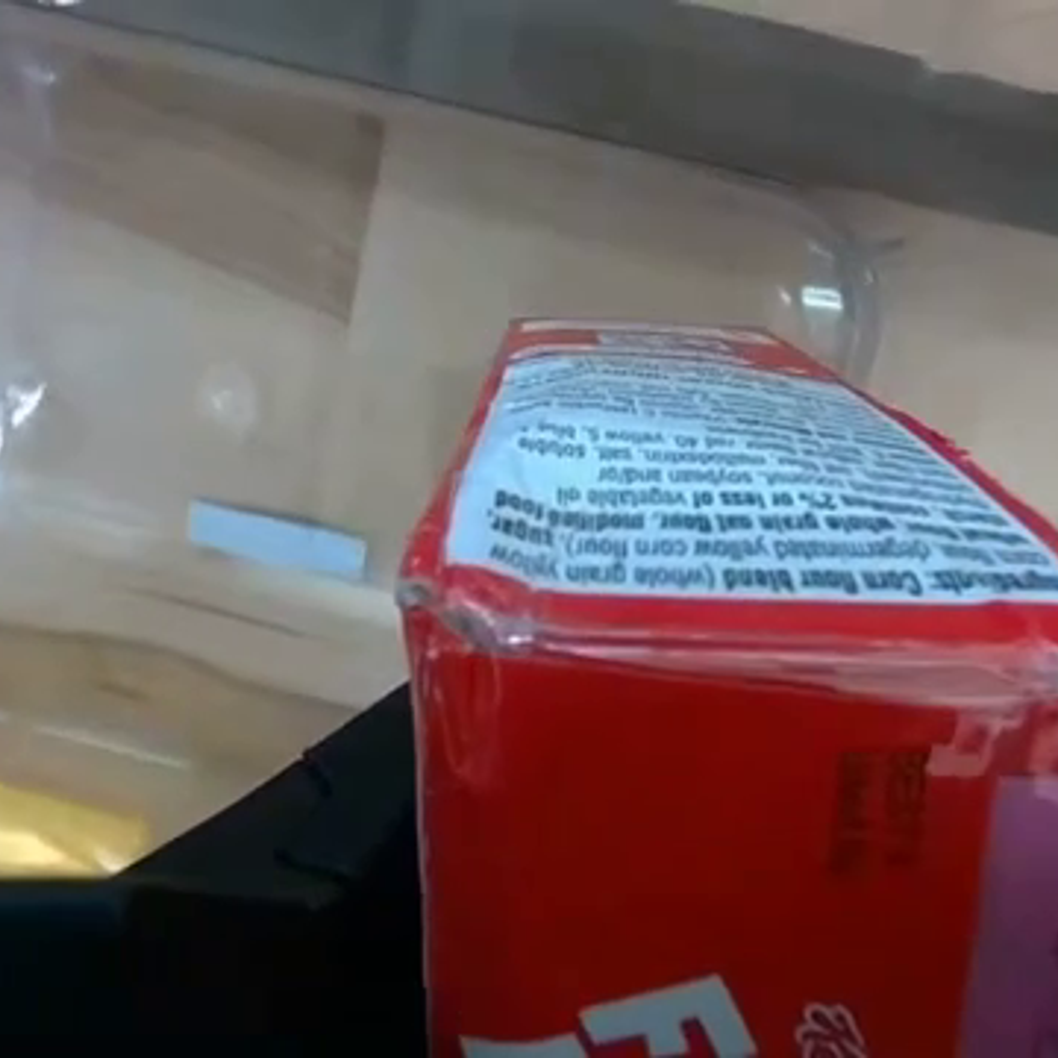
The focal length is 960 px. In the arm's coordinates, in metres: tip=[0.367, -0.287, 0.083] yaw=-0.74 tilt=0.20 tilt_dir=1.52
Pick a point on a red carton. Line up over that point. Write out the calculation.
Red carton: at (780, 768)
Where the gripper would land: (686, 693)
Gap right in the image ≈ 0.007 m
Gap up in the image ≈ 0.017 m, ignoring height (the point only appears below the landing spot because of the viewpoint)
Image right, in the arm's axes = (cos(yaw), sin(yaw)) = (cos(-0.74), sin(-0.74)) = (0.738, -0.674)
Image up, in the arm's axes = (-sin(yaw), cos(yaw)) = (0.674, 0.738)
Move = gap right · image right + gap up · image up = 0.007 · (0.738, -0.674) + 0.017 · (0.674, 0.738) = (0.017, 0.008) m
Goal = tip + move = (0.367, -0.287) + (0.017, 0.008) = (0.384, -0.279) m
Length of the move = √(0.017² + 0.008²) = 0.019 m
Already lined up (within 0.02 m)? 0.019 < 0.02, so yes
